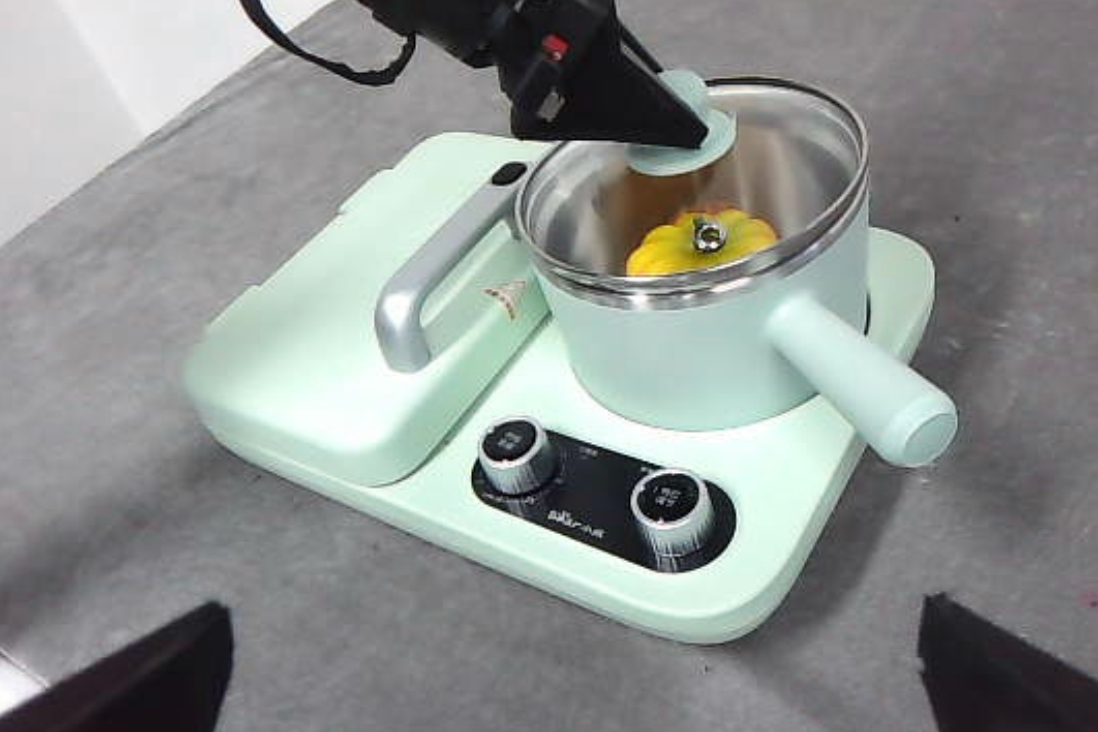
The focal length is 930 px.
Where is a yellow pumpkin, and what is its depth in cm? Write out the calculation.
Position in the image: (671, 249)
Edges: (636, 249), (770, 227)
Span in the image = sqrt((770 - 636)^2 + (249 - 227)^2) = 136 px
Real span: about 6.5 cm
Distance from the camera = focal length * real span / span in the image = 930 * 6.5 / 136 = 44.4 cm
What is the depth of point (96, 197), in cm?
88.9
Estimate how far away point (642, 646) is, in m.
0.428
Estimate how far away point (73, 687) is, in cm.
9.8
